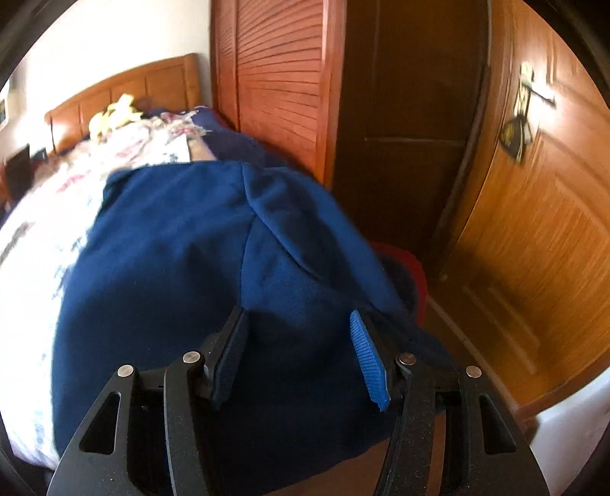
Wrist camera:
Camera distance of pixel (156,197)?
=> 190 mm.
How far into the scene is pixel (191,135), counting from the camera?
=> 651 mm.
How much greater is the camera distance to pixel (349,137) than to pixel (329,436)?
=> 289 mm.
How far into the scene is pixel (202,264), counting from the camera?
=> 134 mm.
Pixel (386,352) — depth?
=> 77 mm.
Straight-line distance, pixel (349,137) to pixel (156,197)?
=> 320 mm.
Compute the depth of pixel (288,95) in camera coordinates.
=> 450 mm.
